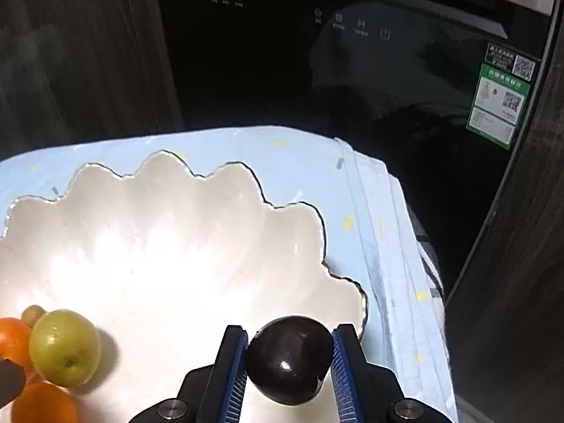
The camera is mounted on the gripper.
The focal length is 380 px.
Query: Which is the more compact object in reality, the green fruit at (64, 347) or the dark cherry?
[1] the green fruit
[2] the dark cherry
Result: 2
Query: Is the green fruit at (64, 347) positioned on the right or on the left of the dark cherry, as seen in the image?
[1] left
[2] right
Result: 1
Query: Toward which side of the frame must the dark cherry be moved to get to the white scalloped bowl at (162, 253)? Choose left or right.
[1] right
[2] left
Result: 2
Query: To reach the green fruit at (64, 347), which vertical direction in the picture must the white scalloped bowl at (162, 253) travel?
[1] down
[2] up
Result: 1
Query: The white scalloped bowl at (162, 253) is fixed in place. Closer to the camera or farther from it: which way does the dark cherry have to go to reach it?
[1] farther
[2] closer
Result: 1
